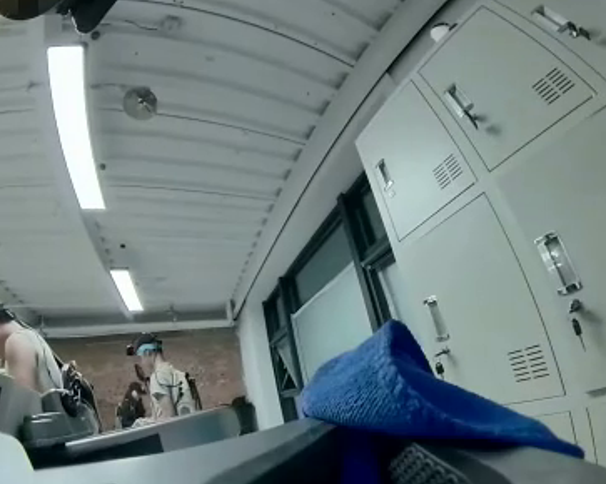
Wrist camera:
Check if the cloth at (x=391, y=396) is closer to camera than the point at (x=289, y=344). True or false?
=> True.
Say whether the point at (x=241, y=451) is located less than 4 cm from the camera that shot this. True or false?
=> False.
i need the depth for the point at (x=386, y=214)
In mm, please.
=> The camera is 709 mm from the point at (x=386, y=214).
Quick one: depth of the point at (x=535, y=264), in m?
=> Somewhere near 0.324 m.
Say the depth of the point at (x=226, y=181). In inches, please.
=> Looks like 94.3 in.
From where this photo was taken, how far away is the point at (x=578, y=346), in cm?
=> Roughly 22.5 cm.
